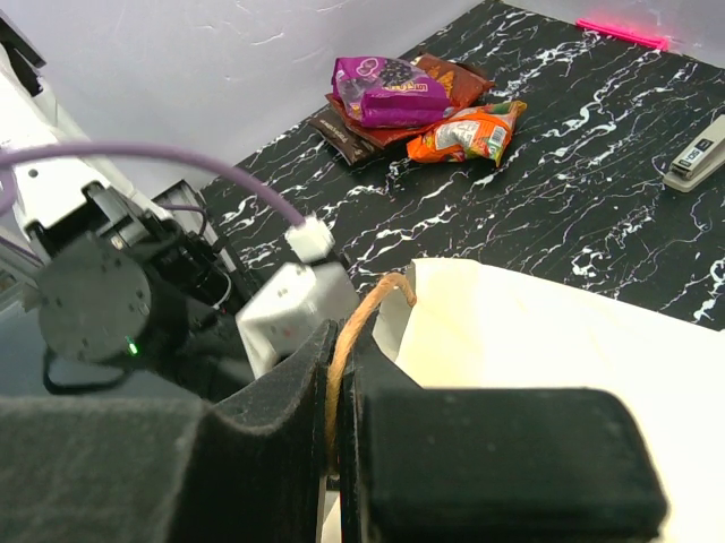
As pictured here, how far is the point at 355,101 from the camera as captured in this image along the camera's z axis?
0.667 metres

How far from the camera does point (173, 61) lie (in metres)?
0.703

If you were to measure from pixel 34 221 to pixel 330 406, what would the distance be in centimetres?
28.8

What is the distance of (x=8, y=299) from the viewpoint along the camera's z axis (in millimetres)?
795

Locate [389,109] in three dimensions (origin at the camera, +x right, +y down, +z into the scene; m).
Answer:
(0.038, -0.245, 0.653)

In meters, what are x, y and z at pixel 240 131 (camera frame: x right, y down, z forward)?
(-0.229, -0.269, 0.828)

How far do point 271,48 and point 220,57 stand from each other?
90 millimetres

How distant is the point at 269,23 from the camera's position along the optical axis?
2.432 feet

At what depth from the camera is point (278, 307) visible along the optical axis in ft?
0.734

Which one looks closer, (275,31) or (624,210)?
(624,210)

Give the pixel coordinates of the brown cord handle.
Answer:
(370, 308)

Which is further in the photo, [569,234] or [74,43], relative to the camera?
[74,43]

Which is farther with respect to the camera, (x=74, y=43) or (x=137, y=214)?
(x=74, y=43)

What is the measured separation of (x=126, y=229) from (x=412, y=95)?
1.585 ft

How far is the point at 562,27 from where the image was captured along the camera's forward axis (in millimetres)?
774

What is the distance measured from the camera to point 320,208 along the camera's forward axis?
2.263 ft

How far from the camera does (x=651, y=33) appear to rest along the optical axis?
0.686 meters

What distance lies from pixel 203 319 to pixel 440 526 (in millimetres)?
267
